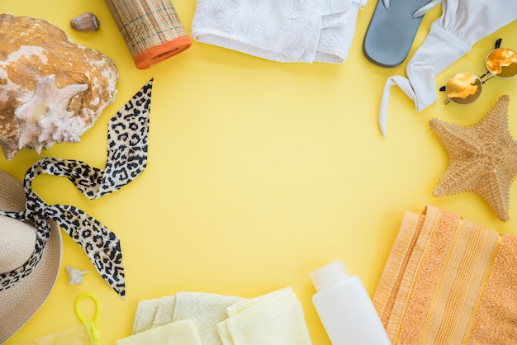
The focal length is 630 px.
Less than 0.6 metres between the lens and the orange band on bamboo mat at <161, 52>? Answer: no
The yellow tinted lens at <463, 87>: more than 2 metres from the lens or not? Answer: no
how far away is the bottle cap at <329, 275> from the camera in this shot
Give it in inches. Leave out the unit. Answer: 33.5
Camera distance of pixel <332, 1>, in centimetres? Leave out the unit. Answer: 87.1
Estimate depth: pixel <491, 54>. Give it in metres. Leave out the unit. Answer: 0.899
